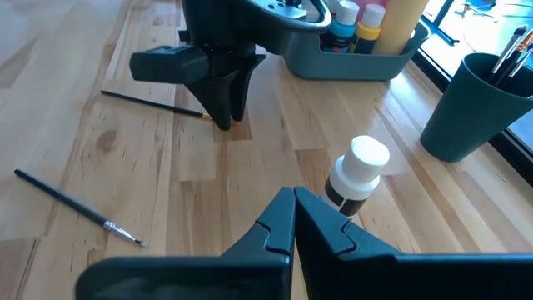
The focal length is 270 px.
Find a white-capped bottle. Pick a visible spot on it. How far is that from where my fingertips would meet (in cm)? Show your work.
Where the fingertips would meet: at (298, 196), depth ≈ 10.9 cm
White-capped bottle: at (352, 182), depth ≈ 18.9 cm
Ahead = object depth - fingertip depth = 18.9 - 10.9 = 8.0 cm
Right of the fingertips ≈ 4.6 cm
Down from the fingertips ≈ 0.4 cm
Straight-line distance = √(ahead² + right² + down²) = √(8.0² + 4.6² + 0.4²) = 9.2 cm
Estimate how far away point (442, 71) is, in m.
0.441
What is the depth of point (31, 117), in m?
0.285
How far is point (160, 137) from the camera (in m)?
0.293
